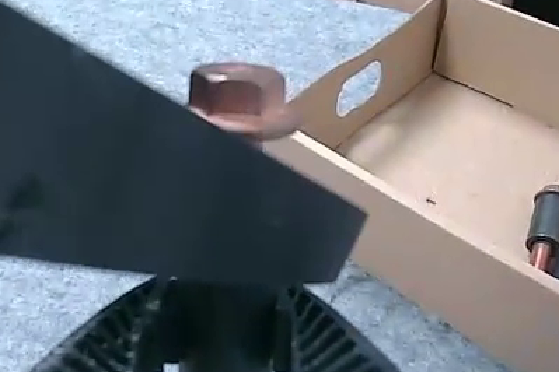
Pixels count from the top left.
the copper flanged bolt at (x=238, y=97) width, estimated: 1.6 centimetres
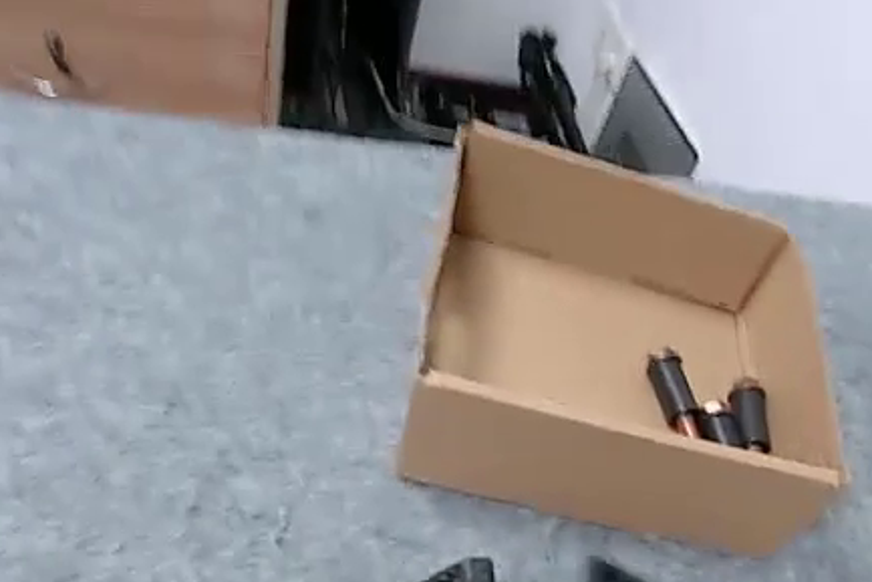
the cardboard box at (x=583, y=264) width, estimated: 20.6 centimetres
